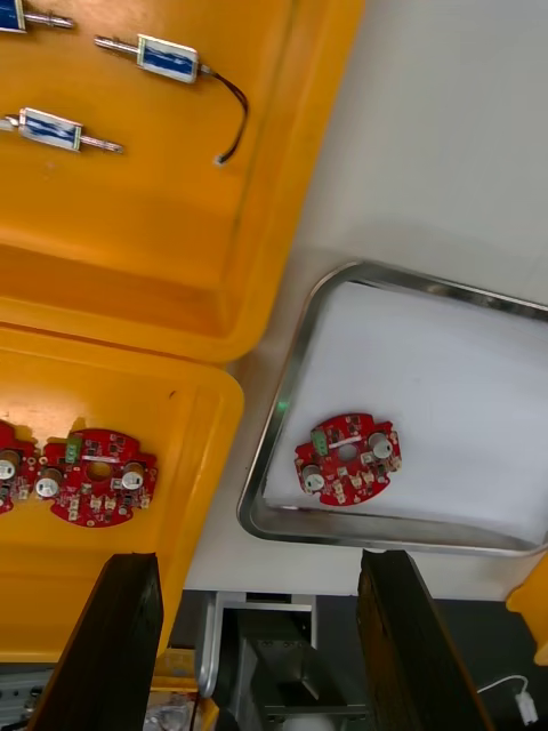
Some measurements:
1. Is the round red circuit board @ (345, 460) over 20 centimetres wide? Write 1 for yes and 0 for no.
0
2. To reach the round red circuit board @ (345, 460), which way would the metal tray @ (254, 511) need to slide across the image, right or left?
right
